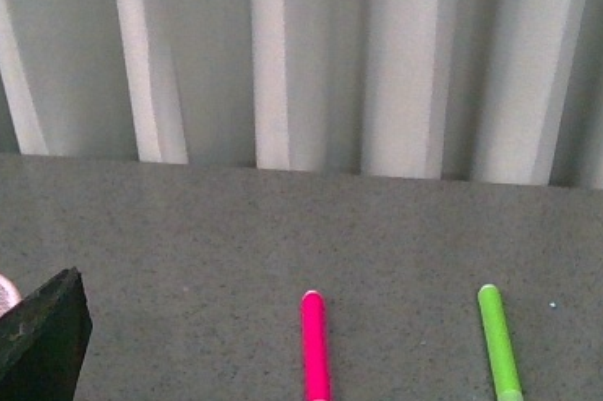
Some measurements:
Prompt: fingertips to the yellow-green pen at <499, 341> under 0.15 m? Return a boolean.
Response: False

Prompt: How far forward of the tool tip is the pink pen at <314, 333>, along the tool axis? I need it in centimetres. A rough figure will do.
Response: 24 cm

